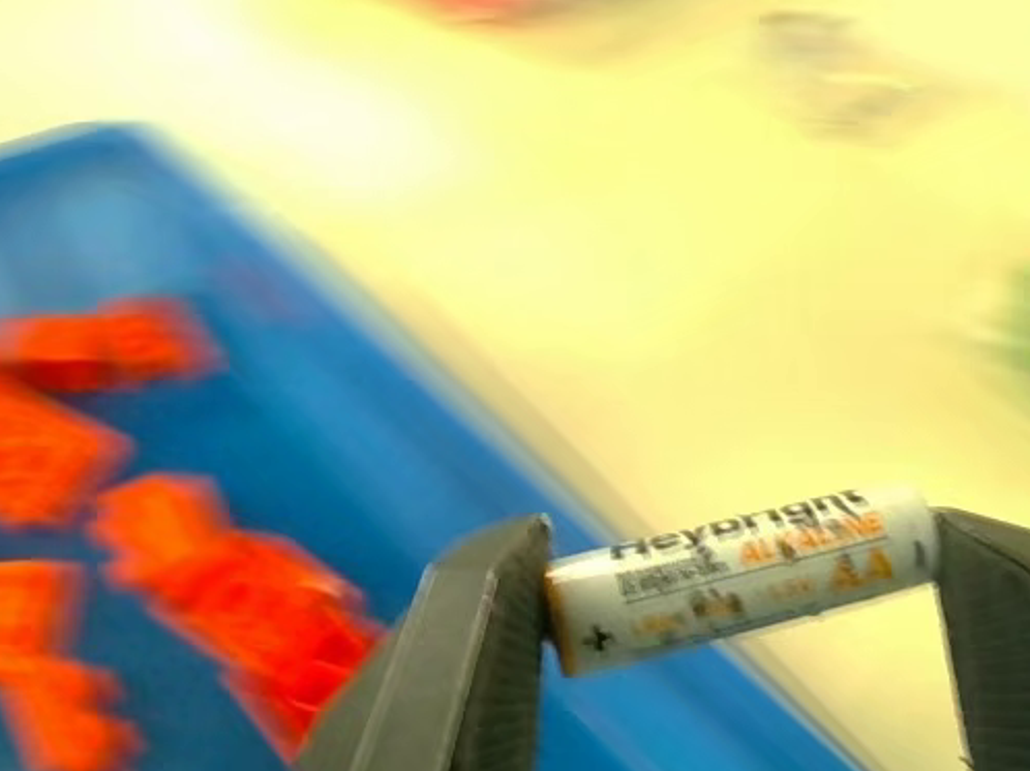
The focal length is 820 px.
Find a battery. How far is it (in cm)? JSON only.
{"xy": [629, 602], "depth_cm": 9.3}
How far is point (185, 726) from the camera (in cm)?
17.8
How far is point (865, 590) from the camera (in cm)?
9.7
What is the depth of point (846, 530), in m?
0.10
